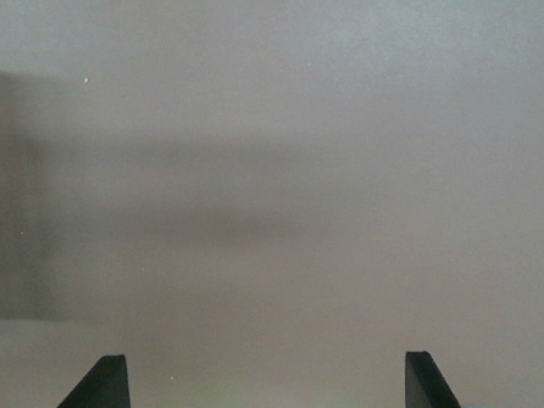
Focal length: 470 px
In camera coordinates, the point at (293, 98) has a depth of 58.9cm.
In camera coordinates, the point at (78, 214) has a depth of 66.6cm.
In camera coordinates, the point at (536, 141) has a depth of 57.0cm.
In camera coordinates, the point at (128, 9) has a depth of 58.3cm.
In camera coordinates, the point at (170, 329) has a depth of 69.9cm.
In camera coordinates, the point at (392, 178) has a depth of 60.3cm.
